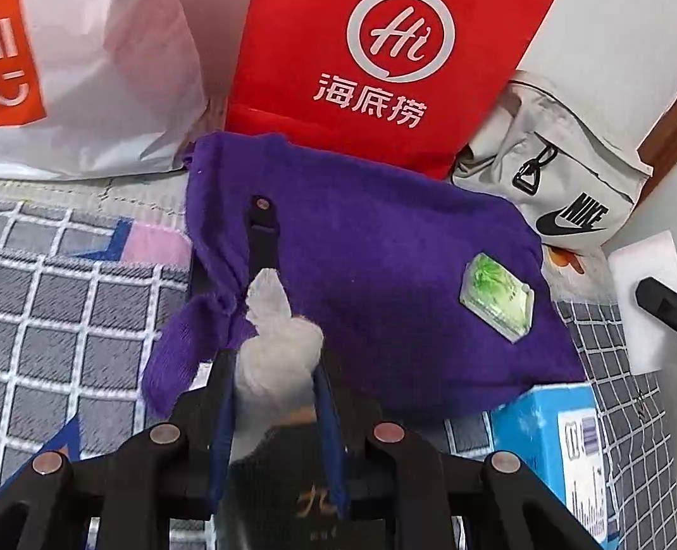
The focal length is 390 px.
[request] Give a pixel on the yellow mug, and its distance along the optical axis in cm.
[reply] I can't answer that: there isn't a yellow mug in the photo.
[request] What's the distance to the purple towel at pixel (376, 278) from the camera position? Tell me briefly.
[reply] The purple towel at pixel (376, 278) lies at roughly 31.4 cm from the camera.
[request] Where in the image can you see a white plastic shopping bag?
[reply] (47, 12)
